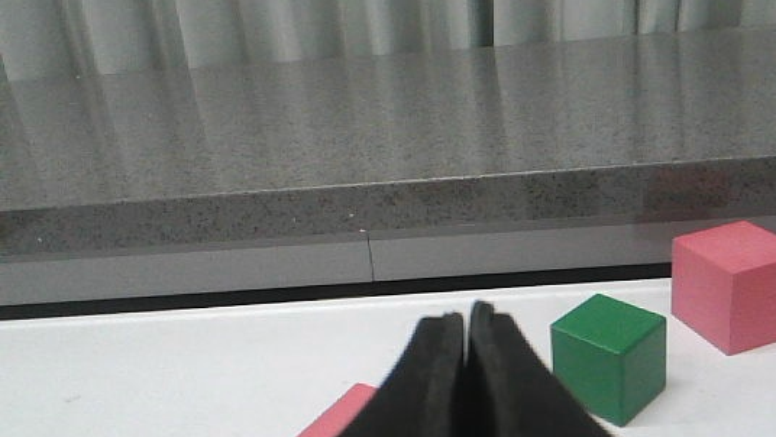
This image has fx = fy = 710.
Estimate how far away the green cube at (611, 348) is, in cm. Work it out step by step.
Actual size ≈ 6.9 cm
Endpoints: (574, 308), (656, 396)
Size in the image = sqrt((656 - 574)^2 + (396 - 308)^2) = 120 px
Depth = focal length * actual size / size in the image = 710 * 6.9 / 120 = 40.8 cm
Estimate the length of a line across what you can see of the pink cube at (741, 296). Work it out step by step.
Actual size ≈ 9.0 cm
Endpoints: (741, 222), (741, 350)
Size in the image = 350 - 222 = 128 px
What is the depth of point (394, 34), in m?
1.145
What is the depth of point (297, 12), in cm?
111.8
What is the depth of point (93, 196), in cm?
56.3
